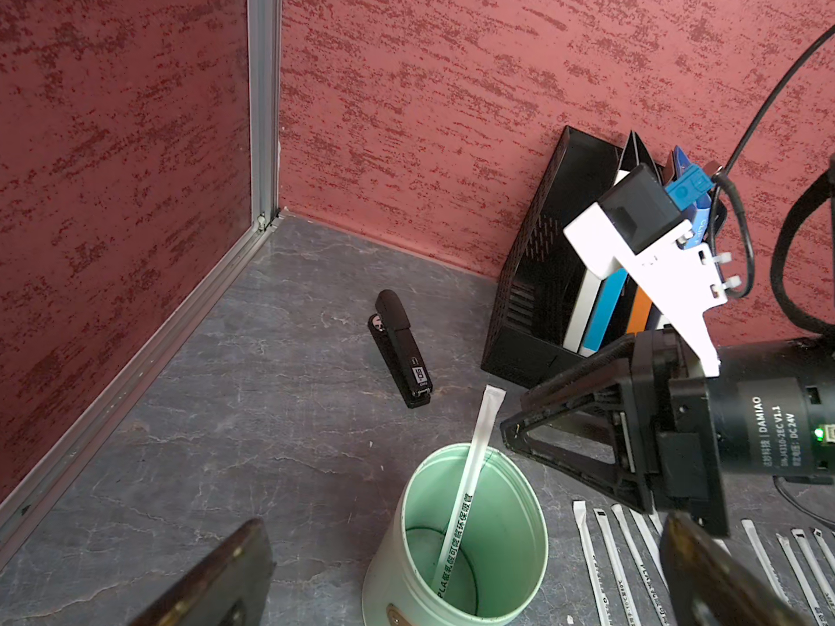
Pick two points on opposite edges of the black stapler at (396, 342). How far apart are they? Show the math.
Real size ≈ 14.7 cm
Endpoints: (377, 296), (422, 405)
Size in the image = √((422 - 377)² + (405 - 296)²) = 118 px
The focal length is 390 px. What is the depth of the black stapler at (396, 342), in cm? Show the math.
Distance from the camera = focal length · real size / size in the image = 390 · 14.7 / 118 = 48.6 cm
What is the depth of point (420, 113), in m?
0.609
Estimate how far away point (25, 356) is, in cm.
32.8
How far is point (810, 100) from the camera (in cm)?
56.1
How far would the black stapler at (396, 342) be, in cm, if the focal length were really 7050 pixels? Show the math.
Distance from the camera = focal length · real size / size in the image = 7050 · 14.7 / 118 = 878.3 cm
